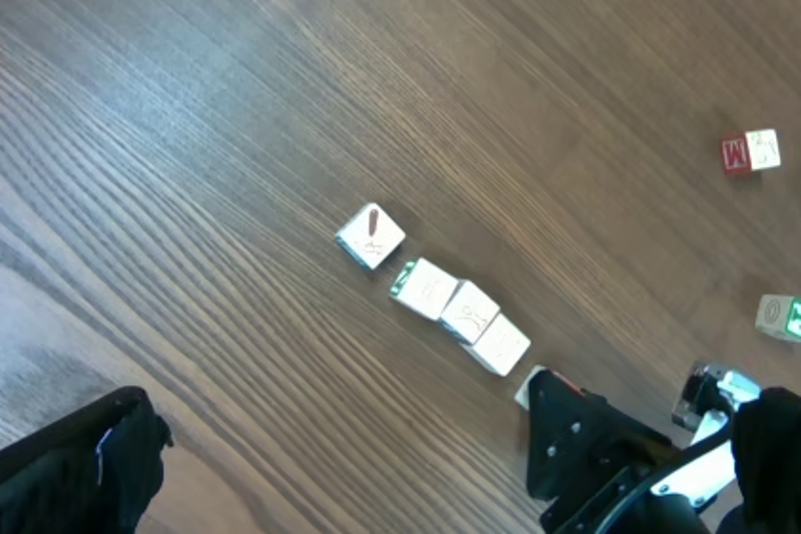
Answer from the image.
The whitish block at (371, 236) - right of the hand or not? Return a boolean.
False

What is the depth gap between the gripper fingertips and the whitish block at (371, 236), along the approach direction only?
In the pointing direction, the distance still to close between the jaws and the whitish block at (371, 236) is 0.263 m.

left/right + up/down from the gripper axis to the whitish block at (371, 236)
Aligning the claw with the whitish block at (371, 236) in the gripper frame takes 0.054 m to the left and 0.116 m down.

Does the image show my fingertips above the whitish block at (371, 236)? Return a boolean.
False.

